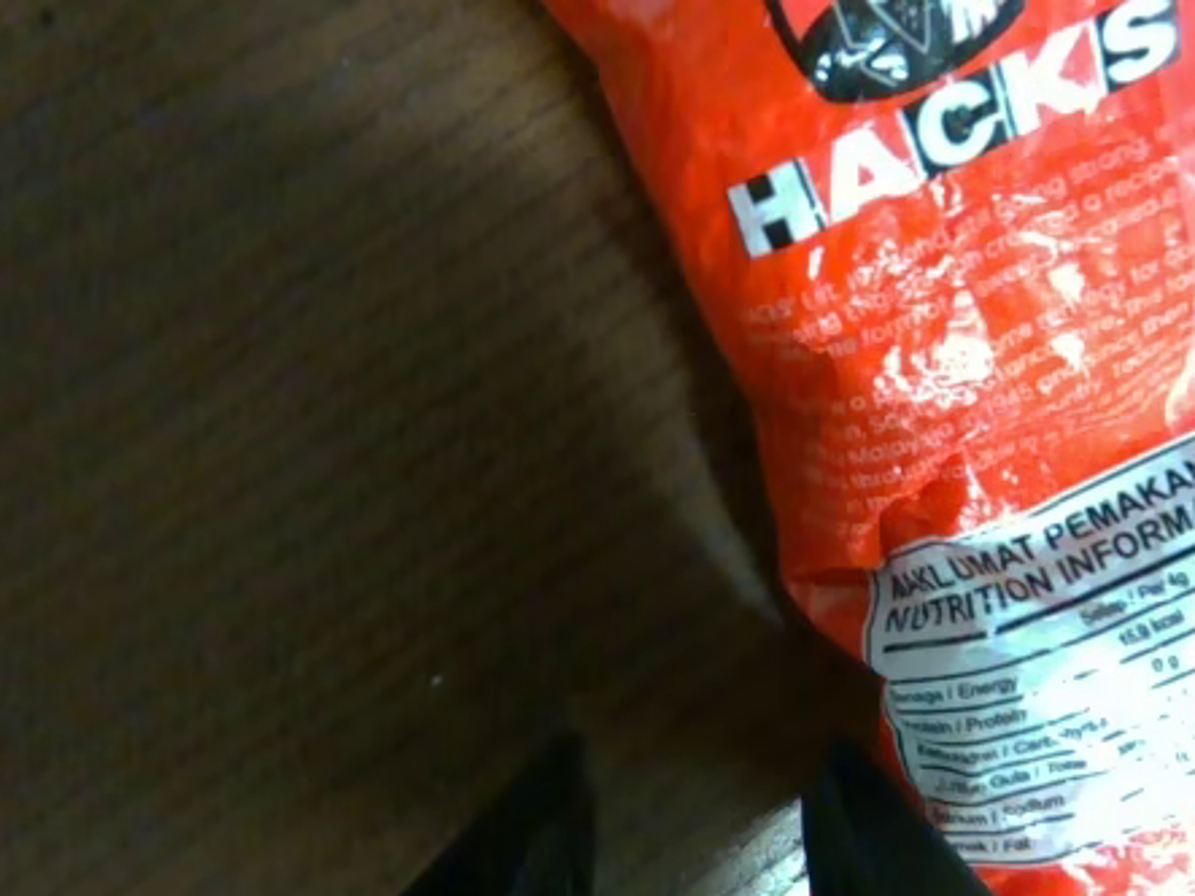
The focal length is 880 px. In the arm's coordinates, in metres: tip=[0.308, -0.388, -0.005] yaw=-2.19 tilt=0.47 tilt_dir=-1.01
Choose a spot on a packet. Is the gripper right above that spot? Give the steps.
Packet: pixel (1107, 230)
Where the gripper would land: (679, 770)
Offset right in the picture ≈ 0.028 m
Offset up in the picture ≈ 0.054 m
Picture right, in the arm's axes = (cos(yaw), sin(yaw)) = (cos(-2.19), sin(-2.19)) = (-0.580, -0.814)
Picture up, in the arm's axes = (-sin(yaw), cos(yaw)) = (0.814, -0.580)
Move = offset right * picture right + offset up * picture up = 0.028 * (-0.580, -0.814) + 0.054 * (0.814, -0.580) = (0.028, -0.054) m
Goal = tip + move = (0.308, -0.388) + (0.028, -0.054) = (0.336, -0.442) m
Distance to move = sqrt(0.028^2 + (-0.054)^2) = 0.061 m
Lined up (within 0.02 m)? 0.061 >= 0.02, so no
